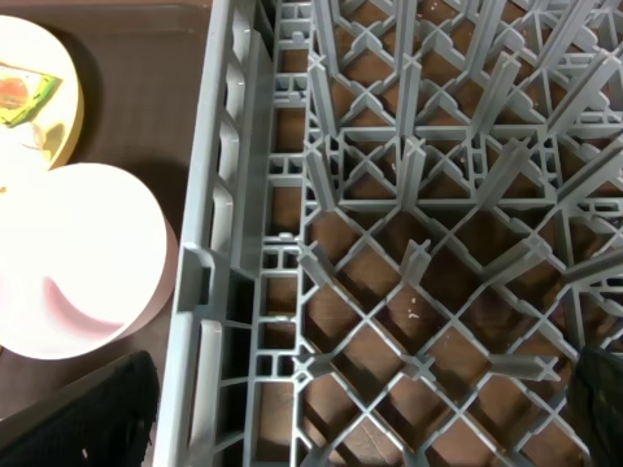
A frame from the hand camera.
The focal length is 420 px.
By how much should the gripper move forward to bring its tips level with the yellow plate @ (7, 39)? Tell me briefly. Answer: 0.296 m in the pointing direction.
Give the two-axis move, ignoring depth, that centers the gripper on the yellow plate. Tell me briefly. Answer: Just 0.284 m left and 0.072 m up.
